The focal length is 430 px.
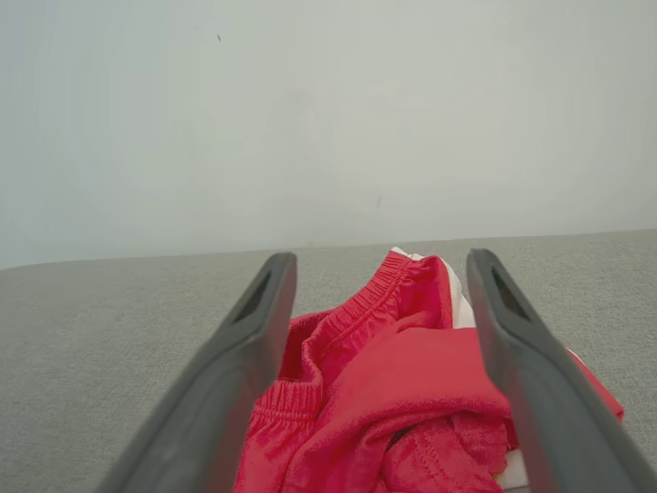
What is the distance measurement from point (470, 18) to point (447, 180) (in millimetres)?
198

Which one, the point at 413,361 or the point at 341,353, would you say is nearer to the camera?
the point at 413,361

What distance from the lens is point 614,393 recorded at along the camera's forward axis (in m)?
0.226

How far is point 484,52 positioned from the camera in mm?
505

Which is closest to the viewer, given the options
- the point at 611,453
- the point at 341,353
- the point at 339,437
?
the point at 611,453

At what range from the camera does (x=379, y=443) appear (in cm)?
18.1

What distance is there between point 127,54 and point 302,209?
319mm

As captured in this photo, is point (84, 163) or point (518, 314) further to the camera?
point (84, 163)

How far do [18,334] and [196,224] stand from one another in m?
0.325

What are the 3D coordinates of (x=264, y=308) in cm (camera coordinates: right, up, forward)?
(-1.3, -1.3, 9.4)

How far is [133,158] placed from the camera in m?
0.715

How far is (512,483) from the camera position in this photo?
196 mm

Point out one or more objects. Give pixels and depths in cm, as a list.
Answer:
- garment (371, 423): 18.1 cm

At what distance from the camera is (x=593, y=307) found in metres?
0.295

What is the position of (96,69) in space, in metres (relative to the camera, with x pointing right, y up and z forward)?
(-0.328, 0.254, 0.674)

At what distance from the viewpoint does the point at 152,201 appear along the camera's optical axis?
2.419 feet

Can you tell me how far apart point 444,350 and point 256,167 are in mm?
506

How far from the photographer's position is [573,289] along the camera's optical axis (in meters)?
0.320
